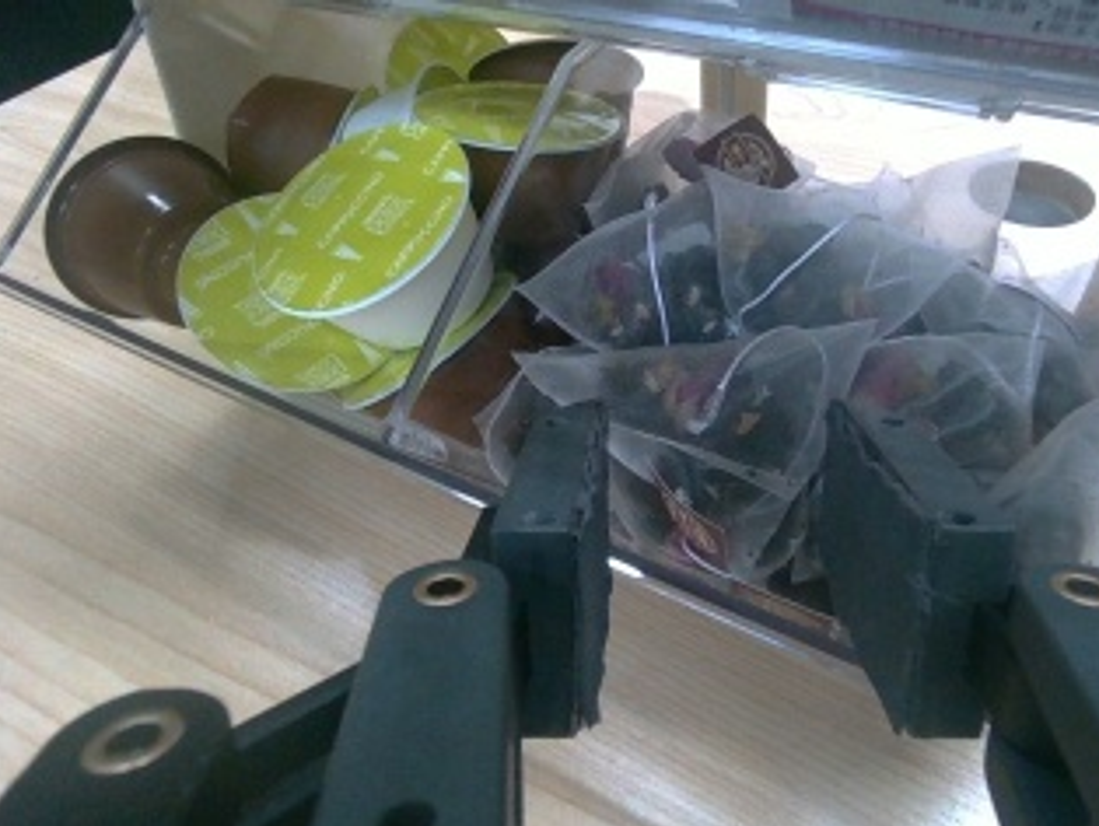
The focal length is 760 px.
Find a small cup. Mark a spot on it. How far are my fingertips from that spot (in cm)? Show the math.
Where the fingertips would meet: at (713, 463), depth ~ 11.2 cm
Small cup: at (285, 117), depth ~ 21.0 cm
Forward = object depth - fingertip depth = 21.0 - 11.2 = 9.8 cm
Right of the fingertips ~ -11.1 cm
Down from the fingertips ~ -9.0 cm
Total distance = sqrt(forward**2 + right**2 + down**2) = sqrt(9.8**2 + (-11.1)**2 + (-9.0)**2) = 17.3 cm
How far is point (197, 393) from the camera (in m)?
0.267
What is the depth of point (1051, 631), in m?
0.063
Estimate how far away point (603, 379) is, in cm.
15.6
